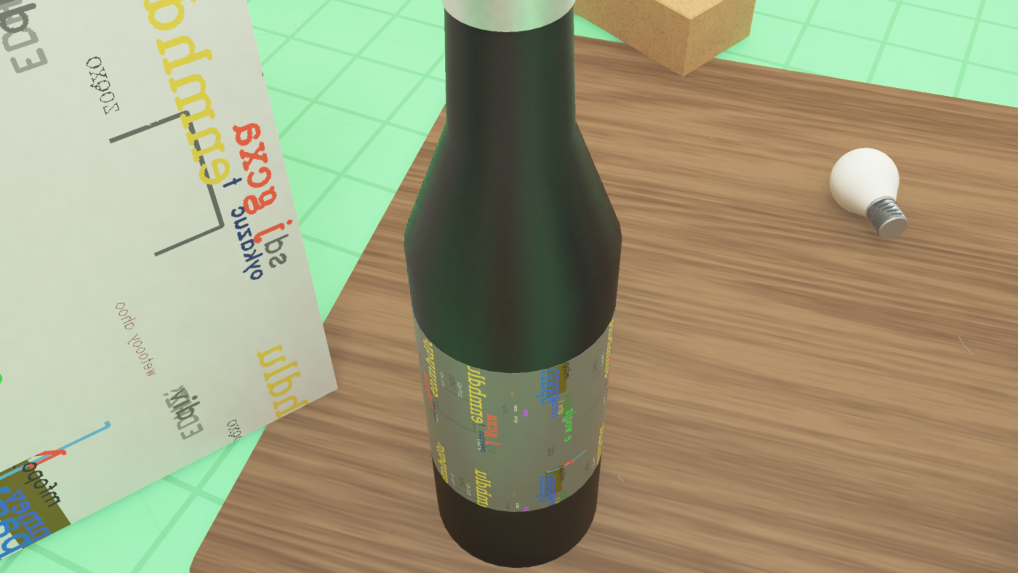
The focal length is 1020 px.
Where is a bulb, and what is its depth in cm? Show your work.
Position in the image: (870, 190)
Edge pixels: (838, 161), (900, 209)
Size in pixels = √((900 − 838)² + (209 − 161)²) = 78 px
Actual size ≈ 3.5 cm
Depth = focal length × actual size / size in pixels = 1020 × 3.5 / 78 = 45.8 cm
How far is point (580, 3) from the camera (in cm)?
58.6
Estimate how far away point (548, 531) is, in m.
0.349
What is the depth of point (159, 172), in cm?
30.2
